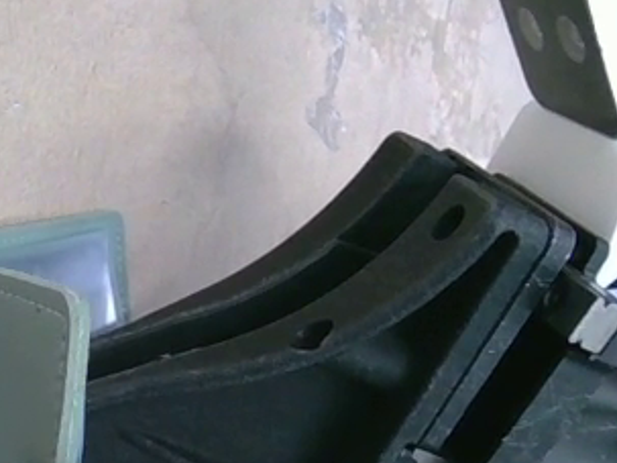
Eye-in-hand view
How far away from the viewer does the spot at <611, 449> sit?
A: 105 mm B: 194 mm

B

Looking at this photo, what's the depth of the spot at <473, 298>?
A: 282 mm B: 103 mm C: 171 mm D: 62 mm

C

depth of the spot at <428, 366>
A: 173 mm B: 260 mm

A

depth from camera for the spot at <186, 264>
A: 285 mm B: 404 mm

A

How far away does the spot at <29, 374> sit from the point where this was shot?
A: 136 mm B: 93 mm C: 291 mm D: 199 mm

A

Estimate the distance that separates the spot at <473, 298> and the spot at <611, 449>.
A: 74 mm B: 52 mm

B

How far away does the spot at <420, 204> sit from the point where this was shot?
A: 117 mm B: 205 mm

B

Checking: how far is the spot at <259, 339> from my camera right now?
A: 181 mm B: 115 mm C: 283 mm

A

